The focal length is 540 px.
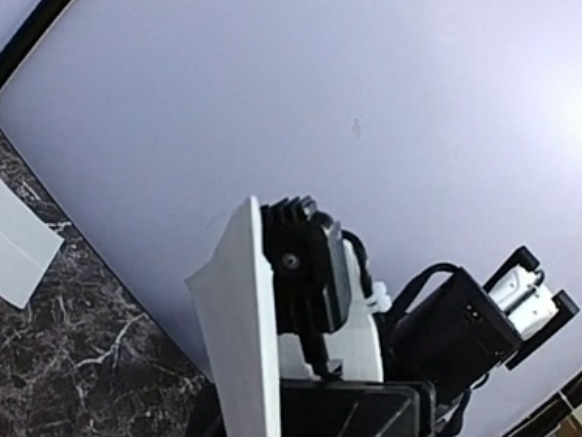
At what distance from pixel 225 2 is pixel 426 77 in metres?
0.317

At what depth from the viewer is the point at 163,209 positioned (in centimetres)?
79.9

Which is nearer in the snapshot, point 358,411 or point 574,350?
point 358,411

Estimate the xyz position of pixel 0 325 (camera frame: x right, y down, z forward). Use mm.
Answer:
(-297, 111, 487)

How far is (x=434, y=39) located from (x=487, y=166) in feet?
0.627

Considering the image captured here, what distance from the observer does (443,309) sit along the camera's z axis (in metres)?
0.276

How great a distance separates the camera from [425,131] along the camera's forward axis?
723 millimetres

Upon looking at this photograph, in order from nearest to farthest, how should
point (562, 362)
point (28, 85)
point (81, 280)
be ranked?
point (81, 280) < point (562, 362) < point (28, 85)

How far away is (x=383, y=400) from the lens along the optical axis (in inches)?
7.62

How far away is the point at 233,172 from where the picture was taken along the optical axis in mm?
776

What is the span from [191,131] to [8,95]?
0.363 meters

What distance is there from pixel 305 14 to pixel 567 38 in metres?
0.385

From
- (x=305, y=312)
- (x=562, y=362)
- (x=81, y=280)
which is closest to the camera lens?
(x=305, y=312)

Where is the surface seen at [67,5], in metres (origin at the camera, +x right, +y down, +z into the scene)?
(-0.375, -0.362, 0.804)

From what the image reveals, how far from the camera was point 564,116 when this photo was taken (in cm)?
68.5

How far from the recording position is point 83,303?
636 millimetres

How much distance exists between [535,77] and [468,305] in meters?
0.547

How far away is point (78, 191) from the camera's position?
82.2 centimetres

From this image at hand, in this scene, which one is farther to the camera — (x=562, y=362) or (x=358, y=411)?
(x=562, y=362)

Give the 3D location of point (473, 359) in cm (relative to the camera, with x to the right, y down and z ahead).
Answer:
(9.7, 7.4, 26.6)

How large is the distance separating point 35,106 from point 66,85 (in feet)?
0.238

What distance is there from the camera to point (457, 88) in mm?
710

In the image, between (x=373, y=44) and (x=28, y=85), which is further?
(x=28, y=85)
